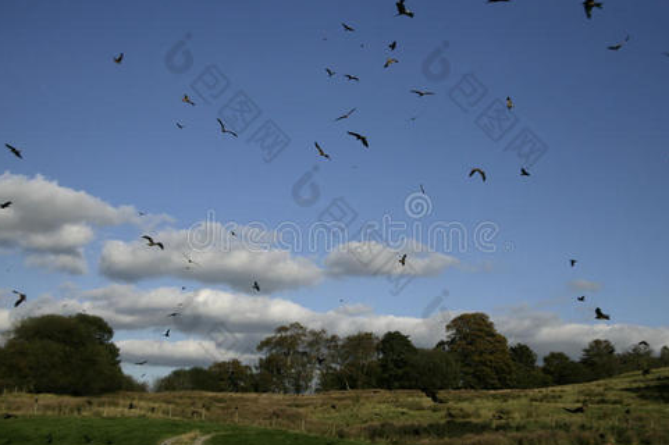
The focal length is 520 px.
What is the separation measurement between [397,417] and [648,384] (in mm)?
44888

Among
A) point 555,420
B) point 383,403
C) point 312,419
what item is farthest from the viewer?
point 383,403

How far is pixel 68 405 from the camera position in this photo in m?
58.4

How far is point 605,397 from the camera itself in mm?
68879

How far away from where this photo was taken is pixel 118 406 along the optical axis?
207 feet

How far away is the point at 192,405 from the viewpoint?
242 feet

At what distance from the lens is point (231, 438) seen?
140 feet

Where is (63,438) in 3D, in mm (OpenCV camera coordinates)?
(-20431, 16370, 39930)

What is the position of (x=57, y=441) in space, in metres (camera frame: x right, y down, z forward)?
(-20.42, 16.24, 39.12)

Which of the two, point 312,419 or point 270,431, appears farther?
point 312,419

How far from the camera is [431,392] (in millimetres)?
28938

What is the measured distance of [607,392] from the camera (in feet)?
240

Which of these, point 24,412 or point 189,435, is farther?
point 24,412

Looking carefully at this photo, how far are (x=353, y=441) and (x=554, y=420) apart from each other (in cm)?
2101

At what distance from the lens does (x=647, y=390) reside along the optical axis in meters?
72.1

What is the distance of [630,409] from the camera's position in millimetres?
57289

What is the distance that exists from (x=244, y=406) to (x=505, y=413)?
36.9m

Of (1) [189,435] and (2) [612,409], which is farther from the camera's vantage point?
(2) [612,409]

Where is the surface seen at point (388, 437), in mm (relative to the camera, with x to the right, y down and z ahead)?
(5096, 20020, 48184)

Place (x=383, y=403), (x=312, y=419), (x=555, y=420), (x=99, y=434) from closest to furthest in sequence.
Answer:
1. (x=99, y=434)
2. (x=555, y=420)
3. (x=312, y=419)
4. (x=383, y=403)

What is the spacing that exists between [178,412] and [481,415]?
116 feet

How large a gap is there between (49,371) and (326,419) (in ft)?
140

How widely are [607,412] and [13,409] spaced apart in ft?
202
